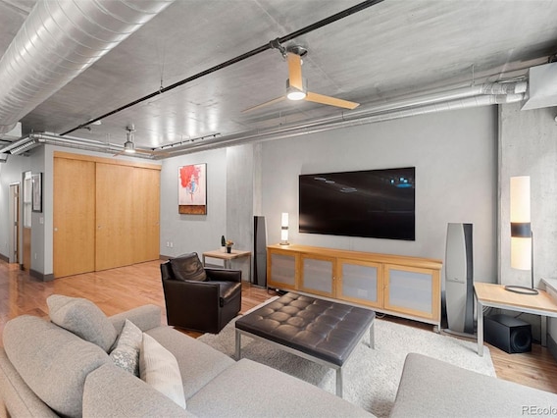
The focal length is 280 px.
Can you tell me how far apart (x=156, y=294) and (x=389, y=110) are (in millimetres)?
4319

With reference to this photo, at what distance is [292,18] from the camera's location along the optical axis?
6.79ft

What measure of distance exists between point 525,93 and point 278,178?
341 cm

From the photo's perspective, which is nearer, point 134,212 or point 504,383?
point 504,383

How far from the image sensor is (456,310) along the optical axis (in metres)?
3.23

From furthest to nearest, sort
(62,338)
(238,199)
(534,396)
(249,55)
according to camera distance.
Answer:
(238,199)
(249,55)
(534,396)
(62,338)

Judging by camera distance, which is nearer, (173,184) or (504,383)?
(504,383)

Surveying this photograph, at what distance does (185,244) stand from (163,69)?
4805 millimetres

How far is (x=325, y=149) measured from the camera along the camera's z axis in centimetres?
462

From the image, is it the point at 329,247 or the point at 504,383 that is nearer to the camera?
the point at 504,383

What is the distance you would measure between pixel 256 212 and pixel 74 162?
406cm

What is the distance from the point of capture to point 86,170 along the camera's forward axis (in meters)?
5.95

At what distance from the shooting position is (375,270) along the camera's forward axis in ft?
12.1

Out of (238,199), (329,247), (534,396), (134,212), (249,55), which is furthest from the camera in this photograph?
(134,212)

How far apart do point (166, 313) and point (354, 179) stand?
3.26 metres

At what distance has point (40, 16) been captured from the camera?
1.52 metres

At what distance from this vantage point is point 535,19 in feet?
6.88

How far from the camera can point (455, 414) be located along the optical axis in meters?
1.40

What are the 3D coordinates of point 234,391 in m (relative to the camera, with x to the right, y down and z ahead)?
(-0.24, 0.99, 1.50)

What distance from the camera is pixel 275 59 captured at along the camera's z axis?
8.79 feet

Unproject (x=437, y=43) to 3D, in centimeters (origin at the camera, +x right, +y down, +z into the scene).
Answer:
(137, -142, 243)

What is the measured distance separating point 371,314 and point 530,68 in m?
2.67

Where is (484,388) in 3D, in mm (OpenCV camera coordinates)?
(1162, 1010, 1601)
